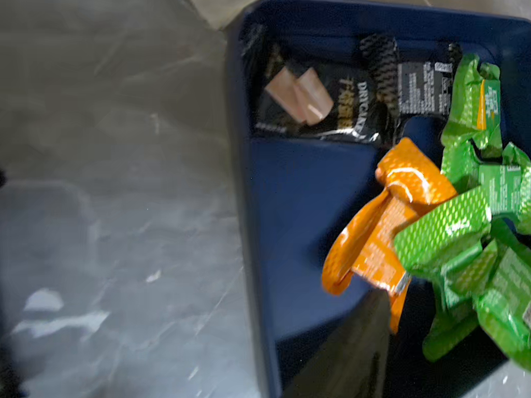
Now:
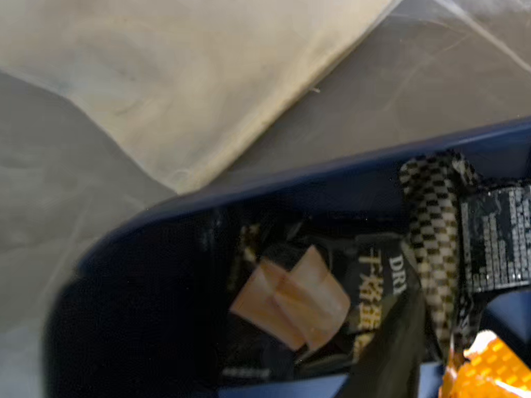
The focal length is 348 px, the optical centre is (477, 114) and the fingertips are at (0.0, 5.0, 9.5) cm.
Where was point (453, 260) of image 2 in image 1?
[394, 91]
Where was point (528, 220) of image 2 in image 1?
[433, 81]
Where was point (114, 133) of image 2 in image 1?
out of view
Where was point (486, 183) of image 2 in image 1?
[409, 59]
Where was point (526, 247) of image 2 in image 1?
[431, 95]
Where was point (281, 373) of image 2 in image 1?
[291, 132]
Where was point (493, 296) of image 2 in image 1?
[412, 116]
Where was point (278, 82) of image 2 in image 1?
out of view
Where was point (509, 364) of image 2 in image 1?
[417, 156]
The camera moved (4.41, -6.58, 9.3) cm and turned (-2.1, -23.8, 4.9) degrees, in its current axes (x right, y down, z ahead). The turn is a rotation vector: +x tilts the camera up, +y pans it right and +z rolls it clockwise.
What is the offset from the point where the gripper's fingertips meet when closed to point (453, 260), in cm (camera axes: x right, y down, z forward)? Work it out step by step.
Match in image 1: (394, 91)
Lens distortion: small
Without the rotation = (394, 91) rotated by (2.1, 23.8, -4.9) degrees = (538, 79)
Disparity in y = 79 - 260 = -181 px
Pixels from centre = 79 - 114 = -35 px
Depth = (focal length · move down - pixels from centre · move ahead) / disparity = (348 · (-6.58) - (-35) · 9.3) / (-181) = (-2289.84 - (-325.5)) / (-181) = -1964.34 / (-181) = 10.9 cm
Right of the camera ≈ -0.8 cm
Down from the camera ≈ 4.3 cm
From the fingertips = (right, down, depth) - fingertips = (-0.8, 4.3, 10.9) - (0.0, 5.0, 9.5) = (-0.8, -0.7, 1.4) cm
Would closing now pinch that exact spot? maybe
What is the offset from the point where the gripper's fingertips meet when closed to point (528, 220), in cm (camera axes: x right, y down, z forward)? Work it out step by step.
Match in image 1: (433, 81)
Lens distortion: small
Without the rotation = (433, 81) rotated by (2.1, 23.8, -4.9) degrees = (577, 64)
Disparity in y = 64 - 220 = -156 px
Pixels from centre = 64 - 114 = -50 px
Depth = (focal length · move down - pixels from centre · move ahead) / disparity = (348 · (-6.58) - (-50) · 9.3) / (-156) = (-2289.84 - (-465)) / (-156) = -1824.84 / (-156) = 11.7 cm
Right of the camera ≈ 1.7 cm
Down from the camera ≈ 3.3 cm
From the fingertips = (right, down, depth) - fingertips = (1.7, 3.3, 11.7) - (0.0, 5.0, 9.5) = (1.7, -1.7, 2.2) cm
Would closing now pinch that exact spot? no
